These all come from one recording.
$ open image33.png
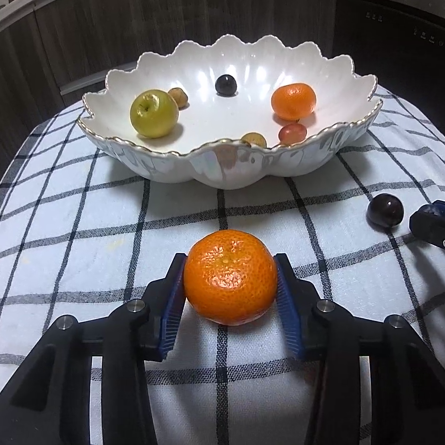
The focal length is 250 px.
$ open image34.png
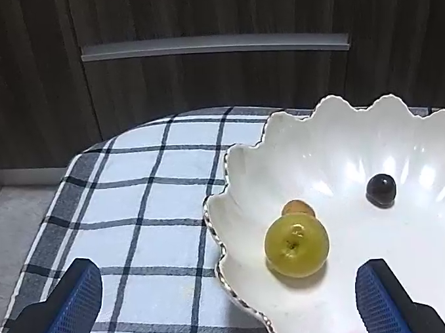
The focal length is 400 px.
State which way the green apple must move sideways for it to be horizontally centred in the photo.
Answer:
left
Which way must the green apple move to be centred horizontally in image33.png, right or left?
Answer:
right
